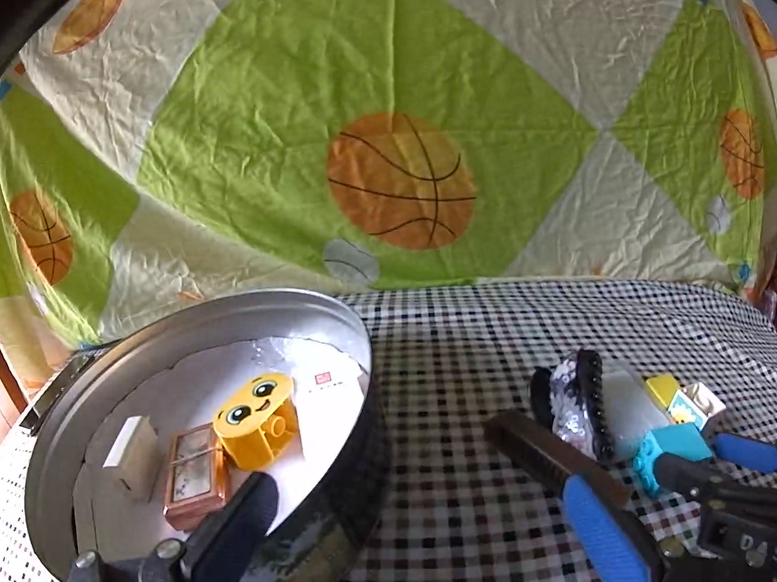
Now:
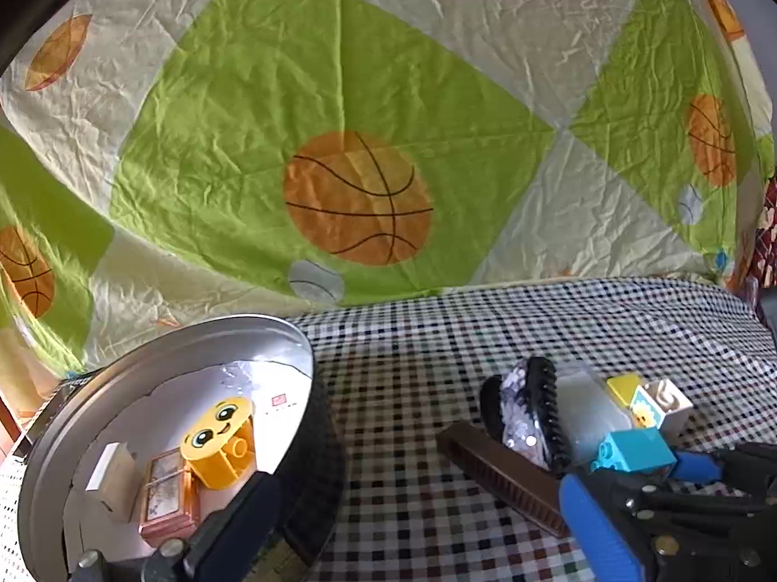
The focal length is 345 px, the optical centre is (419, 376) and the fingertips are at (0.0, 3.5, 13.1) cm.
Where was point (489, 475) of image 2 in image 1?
[540, 464]
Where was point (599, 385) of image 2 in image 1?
[638, 384]
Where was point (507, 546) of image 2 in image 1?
[556, 535]
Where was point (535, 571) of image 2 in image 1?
[583, 560]
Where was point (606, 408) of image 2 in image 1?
[645, 406]
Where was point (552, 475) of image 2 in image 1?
[600, 467]
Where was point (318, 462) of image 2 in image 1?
[369, 445]
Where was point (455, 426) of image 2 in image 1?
[503, 415]
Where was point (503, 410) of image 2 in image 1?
[553, 401]
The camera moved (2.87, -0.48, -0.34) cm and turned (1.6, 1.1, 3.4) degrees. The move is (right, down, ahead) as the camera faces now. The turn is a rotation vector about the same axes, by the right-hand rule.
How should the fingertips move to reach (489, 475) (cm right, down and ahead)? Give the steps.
In image 1: (540, 464)
Lens distortion: too large to triangulate
Depth by eye ≈ 18.5 cm
Right of the camera ≈ 3.9 cm
Down from the camera ≈ 5.6 cm
Offset = (right, down, depth) - fingertips = (3.9, 5.6, 18.5) - (0.0, 3.5, 13.1) = (3.9, 2.1, 5.4) cm
If I closed now, would that point be between the fingertips? no
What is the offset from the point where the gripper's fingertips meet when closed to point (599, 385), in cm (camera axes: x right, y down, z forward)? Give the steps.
In image 1: (638, 384)
Lens distortion: too large to triangulate
Depth by eye ≈ 22.9 cm
Right of the camera ≈ 13.2 cm
Down from the camera ≈ 0.7 cm
Offset = (right, down, depth) - fingertips = (13.2, 0.7, 22.9) - (0.0, 3.5, 13.1) = (13.2, -2.8, 9.8) cm
If I closed now, would that point be between the fingertips? no
